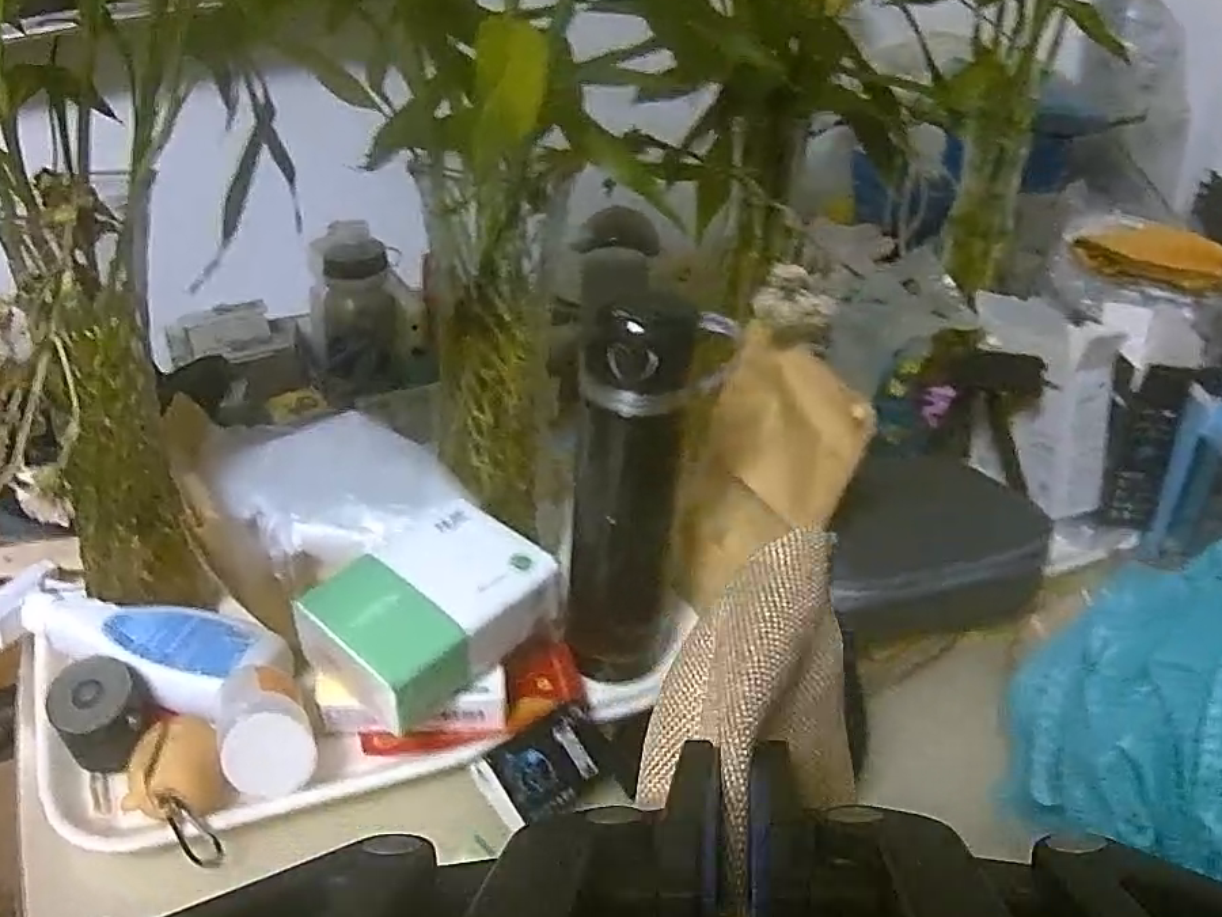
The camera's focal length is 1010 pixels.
Question: Would rotating the camera to the left push the white tray near x=109, y=828 further from the centre of view?
Answer: no

Question: Were the photo reflected across its horizontal midline, where would the white tray near x=109, y=828 end up, right or left?
Answer: left

